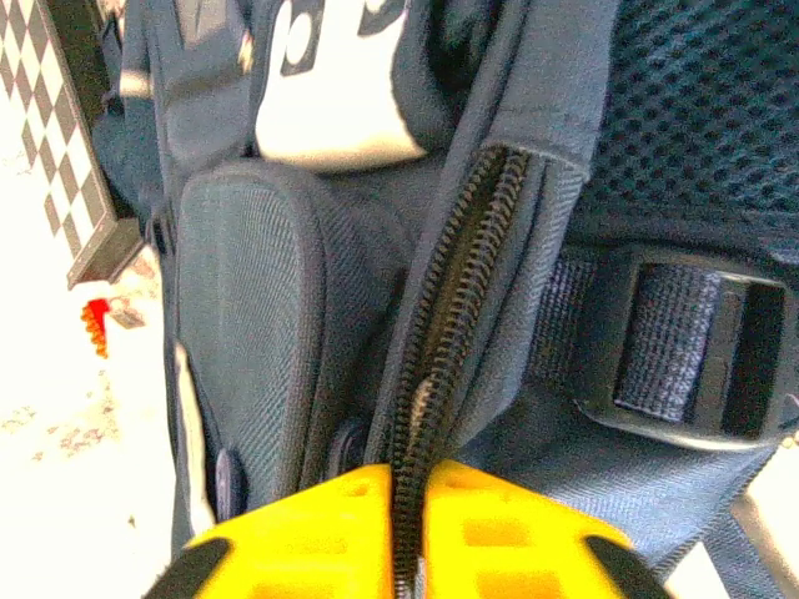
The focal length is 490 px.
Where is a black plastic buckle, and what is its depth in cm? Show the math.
Location: (744, 399)
Opposite edges: (673, 443), (714, 255)
Size in the image = √((714 − 673)² + (443 − 255)²) = 192 px
Actual size ≈ 4.1 cm
Depth = focal length × actual size / size in the image = 490 × 4.1 / 192 = 10.5 cm
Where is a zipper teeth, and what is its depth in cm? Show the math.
Location: (492, 190)
Opposite edges: (405, 359), (460, 374)
Size in the image = √((460 − 405)² + (374 − 359)²) = 57 px
Actual size ≈ 1.0 cm
Depth = focal length × actual size / size in the image = 490 × 1.0 / 57 = 8.6 cm
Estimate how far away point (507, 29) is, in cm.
8.6
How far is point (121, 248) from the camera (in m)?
0.45
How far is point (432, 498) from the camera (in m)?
0.07
